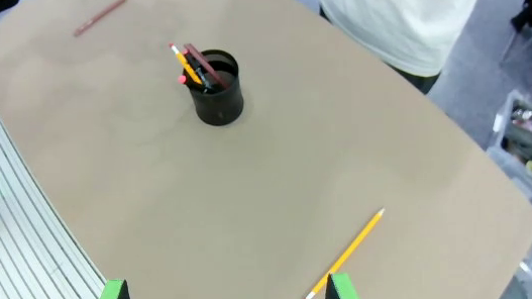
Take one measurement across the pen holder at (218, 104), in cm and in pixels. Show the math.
Real size ~ 12.1 cm
Edges: (207, 51), (220, 125)
Size in the image = sqrt((220 - 207)**2 + (125 - 51)**2) = 75 px
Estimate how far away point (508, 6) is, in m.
1.713
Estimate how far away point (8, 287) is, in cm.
69.4
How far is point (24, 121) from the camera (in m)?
0.654
